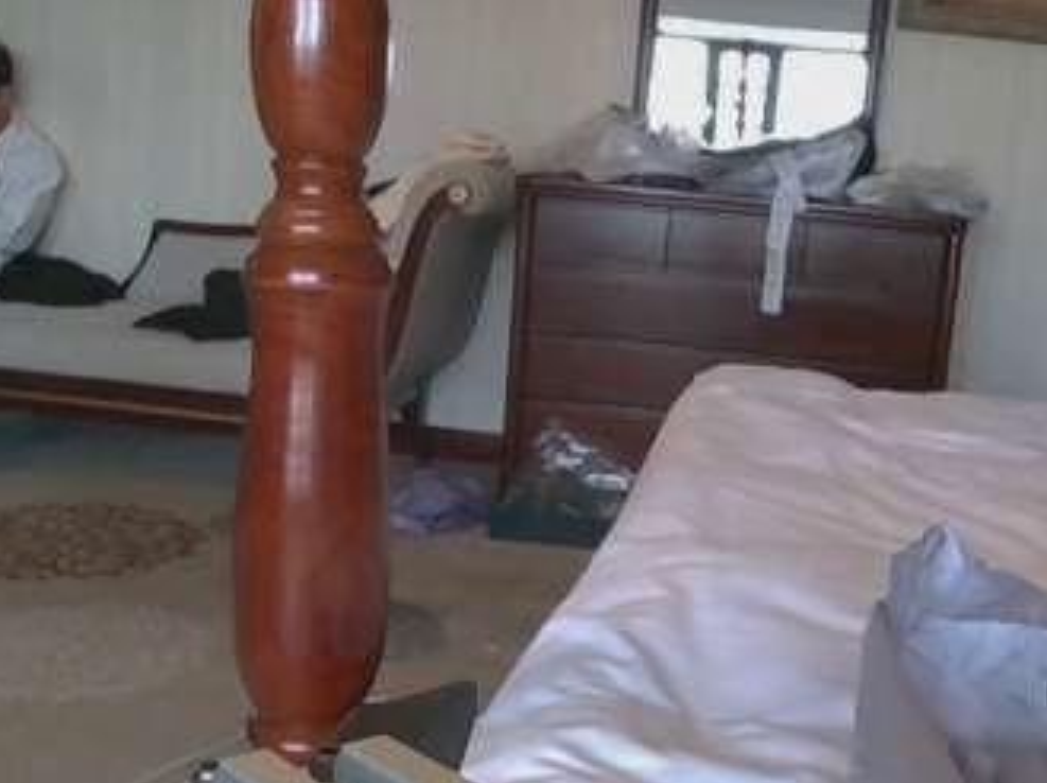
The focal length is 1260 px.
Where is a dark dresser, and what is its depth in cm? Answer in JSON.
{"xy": [641, 281], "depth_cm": 331.4}
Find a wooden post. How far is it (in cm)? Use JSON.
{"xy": [316, 463], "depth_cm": 75.9}
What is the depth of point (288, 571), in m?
0.763
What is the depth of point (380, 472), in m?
0.792
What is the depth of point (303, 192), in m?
0.738
